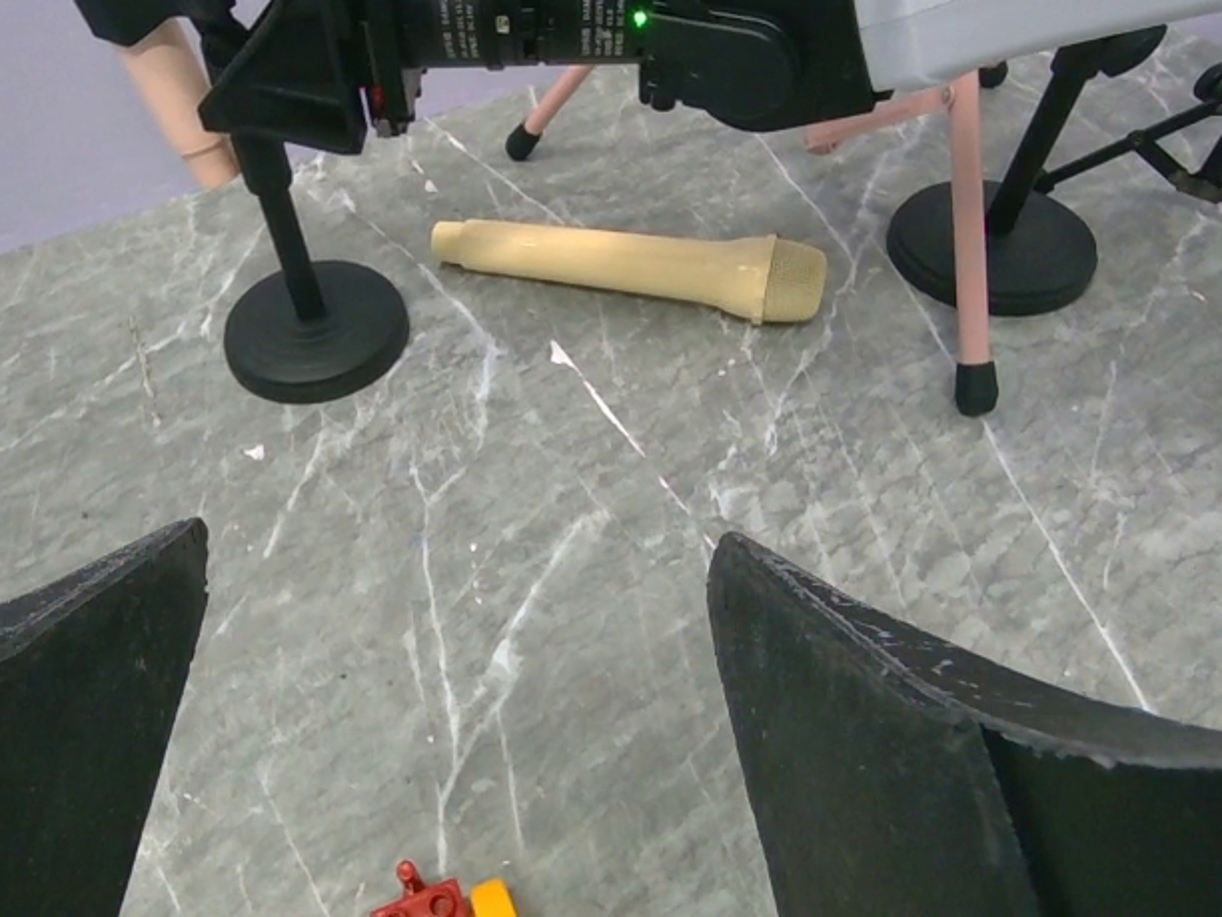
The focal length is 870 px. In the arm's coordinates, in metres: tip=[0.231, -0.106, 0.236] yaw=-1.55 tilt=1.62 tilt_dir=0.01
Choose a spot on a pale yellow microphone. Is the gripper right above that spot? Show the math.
Pale yellow microphone: at (625, 268)
Where the gripper would land: (517, 898)
Offset right in the picture ≈ 0.070 m
Offset up in the picture ≈ 0.324 m
Picture right, in the arm's axes = (cos(yaw), sin(yaw)) = (cos(-1.55), sin(-1.55)) = (0.021, -1.000)
Picture up, in the arm's axes = (-sin(yaw), cos(yaw)) = (1.000, 0.021)
Move = offset right · picture right + offset up · picture up = 0.070 · (0.021, -1.000) + 0.324 · (1.000, 0.021) = (0.325, -0.063) m
Goal = tip + move = (0.231, -0.106) + (0.325, -0.063) = (0.556, -0.169) m
Length of the move = √(0.325² + (-0.063)²) = 0.331 m
Lined up (within 0.02 m)? 0.331 ≥ 0.02, so no
